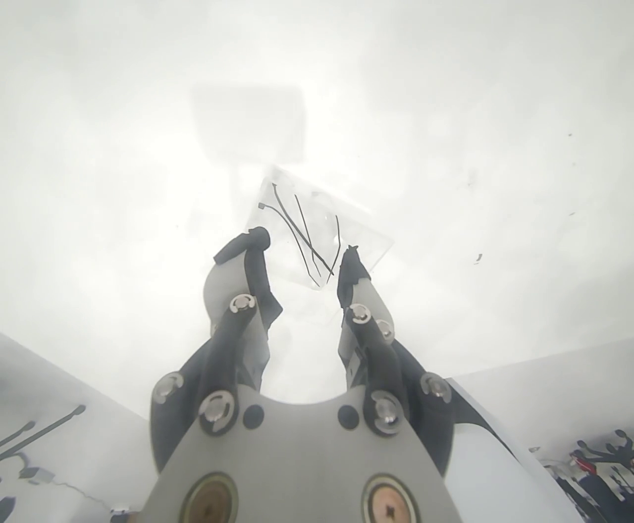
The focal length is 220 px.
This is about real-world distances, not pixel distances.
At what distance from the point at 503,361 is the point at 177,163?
44.3cm

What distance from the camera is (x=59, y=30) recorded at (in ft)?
0.394

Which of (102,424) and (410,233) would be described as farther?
(102,424)

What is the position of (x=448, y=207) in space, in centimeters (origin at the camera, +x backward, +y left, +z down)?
(-18.2, -11.8, -4.3)

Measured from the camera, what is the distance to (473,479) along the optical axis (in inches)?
11.52

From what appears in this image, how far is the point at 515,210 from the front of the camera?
18.6cm

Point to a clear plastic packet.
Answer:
(369,232)

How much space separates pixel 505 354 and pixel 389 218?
0.278m

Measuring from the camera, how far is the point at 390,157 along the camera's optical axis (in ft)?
0.526

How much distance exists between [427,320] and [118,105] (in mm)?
326

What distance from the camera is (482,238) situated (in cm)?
19.9

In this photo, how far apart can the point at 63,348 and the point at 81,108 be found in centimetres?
25.9

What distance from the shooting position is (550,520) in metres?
0.250

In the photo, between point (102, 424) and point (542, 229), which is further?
point (102, 424)

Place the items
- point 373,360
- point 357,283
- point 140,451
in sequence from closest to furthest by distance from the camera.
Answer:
1. point 373,360
2. point 357,283
3. point 140,451

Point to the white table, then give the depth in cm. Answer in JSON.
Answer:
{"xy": [495, 147], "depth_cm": 16.0}

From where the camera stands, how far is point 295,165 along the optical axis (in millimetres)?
160

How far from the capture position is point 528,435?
2181 mm

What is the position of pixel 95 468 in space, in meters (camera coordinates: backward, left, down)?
(-2.099, 1.993, 1.981)
